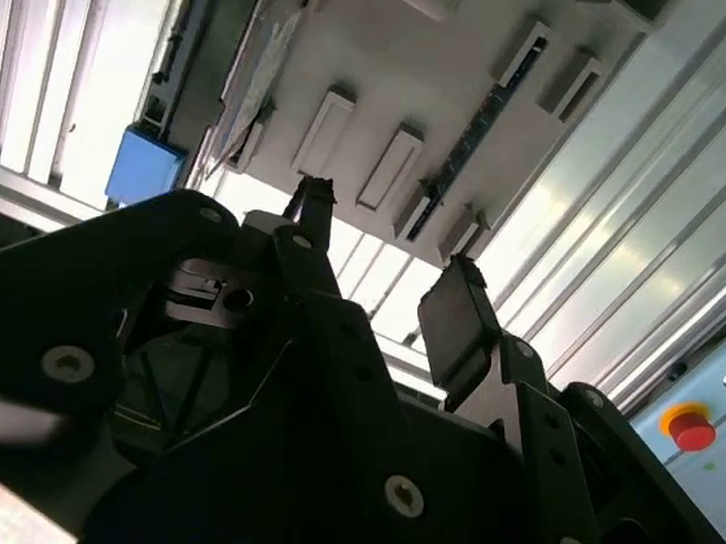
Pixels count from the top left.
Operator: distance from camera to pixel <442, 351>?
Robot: 5.3 in
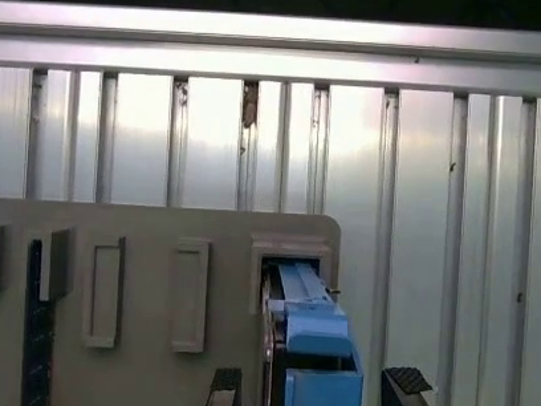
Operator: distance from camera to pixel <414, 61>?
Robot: 11.7 in
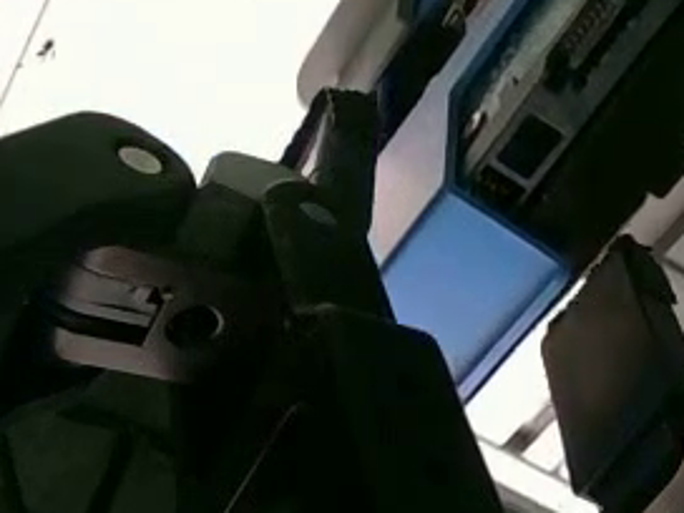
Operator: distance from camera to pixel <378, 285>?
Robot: 4.1 in
